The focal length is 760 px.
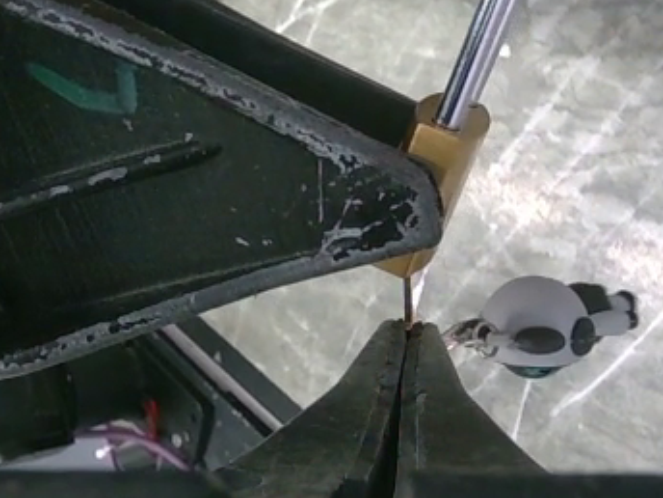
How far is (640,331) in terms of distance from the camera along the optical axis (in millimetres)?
315

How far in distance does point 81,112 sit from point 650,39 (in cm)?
25.4

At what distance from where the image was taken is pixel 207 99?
115 millimetres

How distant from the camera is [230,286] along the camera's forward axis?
12.3 cm

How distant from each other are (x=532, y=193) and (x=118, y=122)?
0.263 m

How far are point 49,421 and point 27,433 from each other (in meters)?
0.019

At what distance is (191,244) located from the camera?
12.4 centimetres

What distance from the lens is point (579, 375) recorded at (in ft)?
1.116

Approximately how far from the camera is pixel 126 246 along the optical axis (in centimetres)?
12.5

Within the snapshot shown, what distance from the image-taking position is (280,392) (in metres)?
0.518

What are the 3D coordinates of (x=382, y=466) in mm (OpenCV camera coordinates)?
(6, 23, 81)

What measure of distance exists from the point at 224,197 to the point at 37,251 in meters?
0.032

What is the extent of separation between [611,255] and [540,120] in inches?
2.79

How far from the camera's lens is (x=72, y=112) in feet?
0.391

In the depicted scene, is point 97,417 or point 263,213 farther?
point 97,417

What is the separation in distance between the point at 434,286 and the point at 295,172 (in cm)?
29.3

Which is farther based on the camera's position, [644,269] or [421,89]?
[421,89]

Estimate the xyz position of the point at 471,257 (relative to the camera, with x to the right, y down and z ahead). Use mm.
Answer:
(71, 4, 381)

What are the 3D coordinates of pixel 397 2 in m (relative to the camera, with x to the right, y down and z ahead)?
(0.036, -0.130, 0.400)

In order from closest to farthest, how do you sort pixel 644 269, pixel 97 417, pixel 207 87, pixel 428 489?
pixel 428 489, pixel 207 87, pixel 644 269, pixel 97 417

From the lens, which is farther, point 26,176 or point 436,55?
point 436,55

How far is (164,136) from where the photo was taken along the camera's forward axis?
0.389 ft

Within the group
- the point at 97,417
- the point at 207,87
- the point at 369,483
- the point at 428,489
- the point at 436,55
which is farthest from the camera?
the point at 97,417
